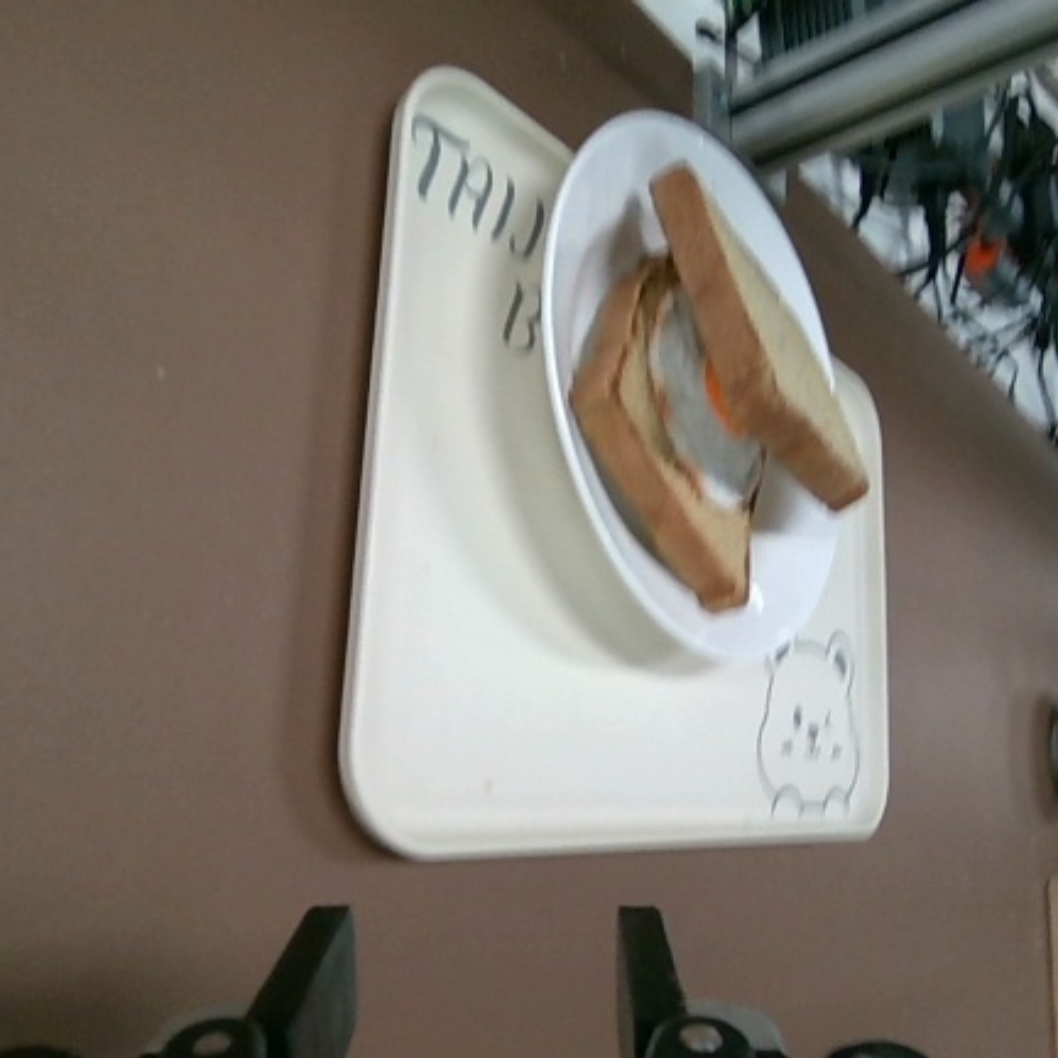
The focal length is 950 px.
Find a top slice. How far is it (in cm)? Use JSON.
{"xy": [784, 405], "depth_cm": 35.5}
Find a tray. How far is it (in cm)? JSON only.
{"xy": [522, 716], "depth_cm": 33.8}
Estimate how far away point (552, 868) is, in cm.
34.5
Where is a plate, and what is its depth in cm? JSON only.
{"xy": [603, 231], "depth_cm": 38.1}
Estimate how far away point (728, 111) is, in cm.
48.0
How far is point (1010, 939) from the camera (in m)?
0.726
